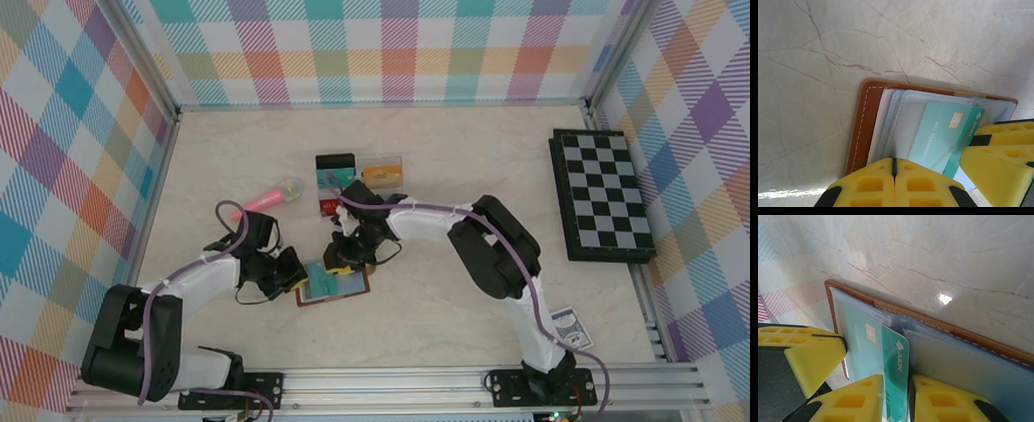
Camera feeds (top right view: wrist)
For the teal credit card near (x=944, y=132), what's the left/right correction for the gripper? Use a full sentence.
The horizontal offset in the image from the tool tip to the teal credit card near (x=944, y=132) is 3.0 centimetres right.
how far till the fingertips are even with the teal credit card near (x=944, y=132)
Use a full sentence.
Along where the gripper points, the separation between its tips and the teal credit card near (x=944, y=132) is 1.8 centimetres.
